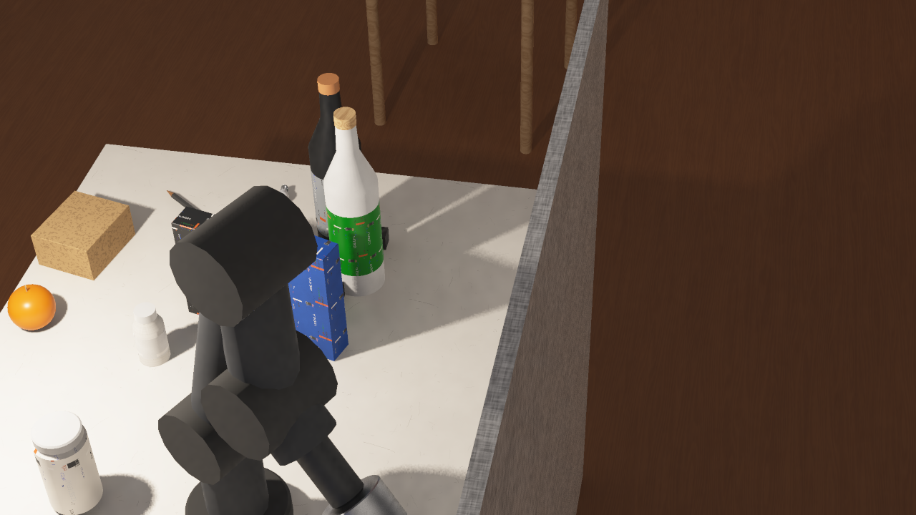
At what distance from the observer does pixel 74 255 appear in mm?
2131

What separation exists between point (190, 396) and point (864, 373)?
169.6 centimetres

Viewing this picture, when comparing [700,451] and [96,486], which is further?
[700,451]

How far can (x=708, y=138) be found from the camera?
11.561 feet

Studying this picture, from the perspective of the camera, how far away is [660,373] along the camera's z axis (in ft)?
9.631

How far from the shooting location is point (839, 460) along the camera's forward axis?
2.752 meters

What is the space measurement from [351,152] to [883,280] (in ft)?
5.208

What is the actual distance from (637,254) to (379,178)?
103.8 centimetres

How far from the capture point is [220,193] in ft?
7.548

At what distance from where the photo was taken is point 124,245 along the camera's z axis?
220.6 cm

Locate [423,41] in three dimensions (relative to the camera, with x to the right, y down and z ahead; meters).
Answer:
(-0.093, -0.580, 3.875)

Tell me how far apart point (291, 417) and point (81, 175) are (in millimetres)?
2110

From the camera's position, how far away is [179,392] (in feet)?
6.484

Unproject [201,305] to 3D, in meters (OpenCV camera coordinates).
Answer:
(-0.256, 0.047, 1.442)

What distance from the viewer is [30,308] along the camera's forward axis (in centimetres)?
203.4

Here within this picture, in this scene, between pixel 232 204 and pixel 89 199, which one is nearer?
pixel 232 204

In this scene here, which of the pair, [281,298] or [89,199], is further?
[89,199]
